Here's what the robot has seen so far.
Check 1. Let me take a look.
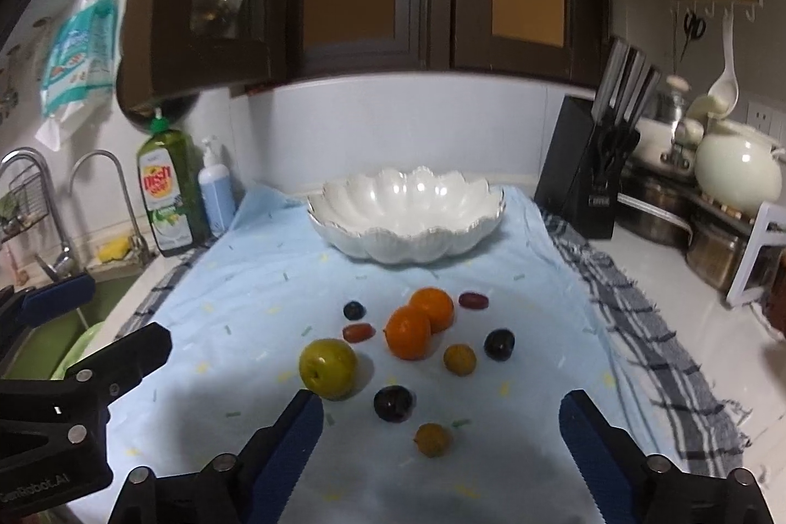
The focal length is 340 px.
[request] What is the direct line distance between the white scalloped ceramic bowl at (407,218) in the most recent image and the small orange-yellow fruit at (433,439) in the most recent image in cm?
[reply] 40.1 cm.
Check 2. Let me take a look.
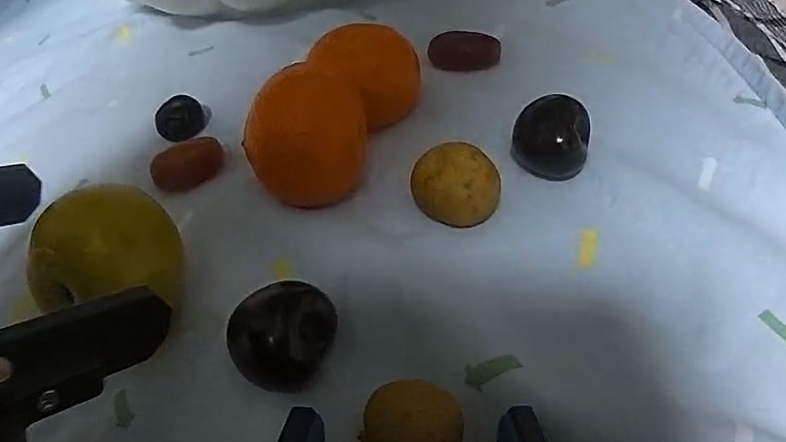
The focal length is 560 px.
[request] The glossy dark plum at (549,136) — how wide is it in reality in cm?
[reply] 2.6 cm.
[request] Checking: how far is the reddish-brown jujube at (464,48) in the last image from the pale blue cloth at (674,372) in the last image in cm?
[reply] 16.0 cm.
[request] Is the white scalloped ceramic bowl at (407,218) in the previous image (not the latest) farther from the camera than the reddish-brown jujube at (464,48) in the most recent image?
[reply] Yep.
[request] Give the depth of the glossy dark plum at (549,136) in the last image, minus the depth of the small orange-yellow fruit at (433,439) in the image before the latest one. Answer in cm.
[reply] -4.0 cm.
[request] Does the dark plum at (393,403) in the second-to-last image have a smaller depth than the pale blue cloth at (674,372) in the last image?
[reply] Nope.
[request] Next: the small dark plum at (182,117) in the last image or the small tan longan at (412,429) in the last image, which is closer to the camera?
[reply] The small tan longan.
